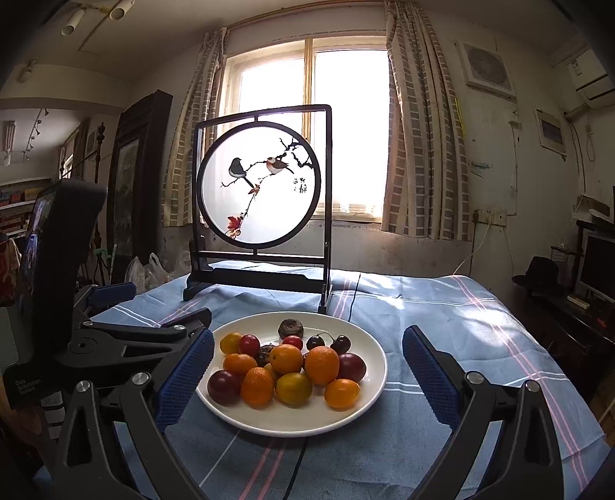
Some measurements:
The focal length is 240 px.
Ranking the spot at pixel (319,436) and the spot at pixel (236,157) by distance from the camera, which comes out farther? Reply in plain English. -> That's the spot at pixel (236,157).
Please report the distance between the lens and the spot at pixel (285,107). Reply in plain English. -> Somewhere near 0.444 m.
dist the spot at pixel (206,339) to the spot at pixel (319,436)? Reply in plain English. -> About 0.176 m.
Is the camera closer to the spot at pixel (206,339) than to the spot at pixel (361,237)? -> Yes
